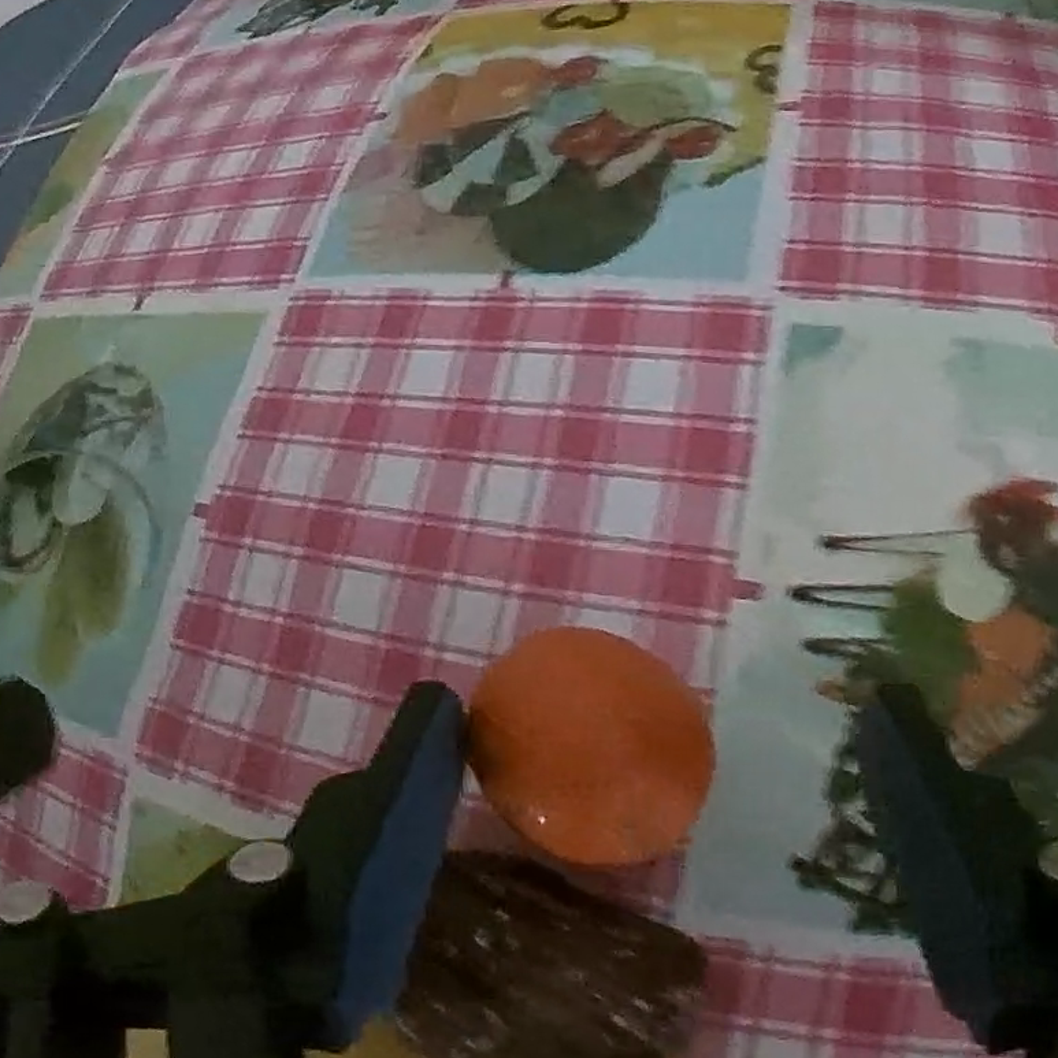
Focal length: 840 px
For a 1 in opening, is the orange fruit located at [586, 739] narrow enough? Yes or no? No
